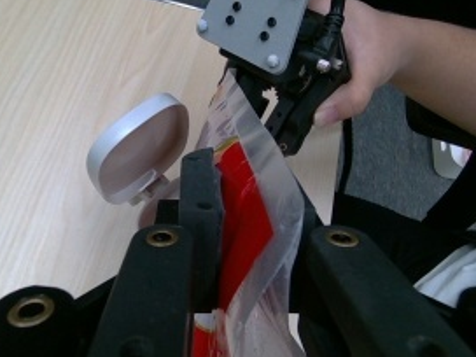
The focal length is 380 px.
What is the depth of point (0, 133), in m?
0.403
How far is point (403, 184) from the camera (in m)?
1.084
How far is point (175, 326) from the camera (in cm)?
5.5
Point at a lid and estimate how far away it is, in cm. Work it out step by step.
Location: (135, 149)
Opposite edges: (97, 186), (188, 118)
Size in the image = sqrt((188 - 97)^2 + (186 - 118)^2) = 114 px
Physical size ≈ 7.6 cm
Depth = focal length * physical size / size in the image = 380 * 7.6 / 114 = 25.3 cm
